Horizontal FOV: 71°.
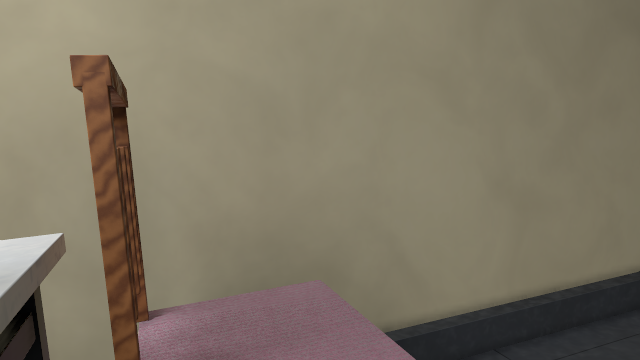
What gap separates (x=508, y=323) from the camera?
166.9 cm

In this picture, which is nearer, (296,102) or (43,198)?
(43,198)

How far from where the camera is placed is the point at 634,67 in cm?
193.0

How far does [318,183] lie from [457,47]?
2.339ft

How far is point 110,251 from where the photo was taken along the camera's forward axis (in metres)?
0.594

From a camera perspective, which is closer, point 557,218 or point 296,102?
point 296,102

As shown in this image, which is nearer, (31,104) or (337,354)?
(337,354)

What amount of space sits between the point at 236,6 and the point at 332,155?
1.781ft

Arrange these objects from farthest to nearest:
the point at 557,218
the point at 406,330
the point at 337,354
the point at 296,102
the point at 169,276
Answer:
the point at 557,218, the point at 406,330, the point at 296,102, the point at 169,276, the point at 337,354

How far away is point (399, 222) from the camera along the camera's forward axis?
1587mm

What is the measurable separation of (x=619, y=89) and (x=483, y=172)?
778 mm

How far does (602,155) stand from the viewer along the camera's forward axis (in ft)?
6.254

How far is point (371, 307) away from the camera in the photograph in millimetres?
1576

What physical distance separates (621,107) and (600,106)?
0.410ft

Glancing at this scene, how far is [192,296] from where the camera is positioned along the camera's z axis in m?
1.357

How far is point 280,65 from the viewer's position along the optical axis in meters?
1.393

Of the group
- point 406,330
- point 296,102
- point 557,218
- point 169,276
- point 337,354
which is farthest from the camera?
point 557,218

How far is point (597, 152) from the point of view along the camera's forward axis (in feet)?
6.216

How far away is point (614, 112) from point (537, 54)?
48.7 centimetres

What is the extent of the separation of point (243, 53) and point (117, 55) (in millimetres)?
350

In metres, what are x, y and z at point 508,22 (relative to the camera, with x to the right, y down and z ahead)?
(0.707, -0.591, 1.680)

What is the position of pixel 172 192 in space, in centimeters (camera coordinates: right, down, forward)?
(-43.2, 3.7, 131.3)

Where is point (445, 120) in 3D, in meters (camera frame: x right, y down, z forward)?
(0.454, -0.215, 1.619)
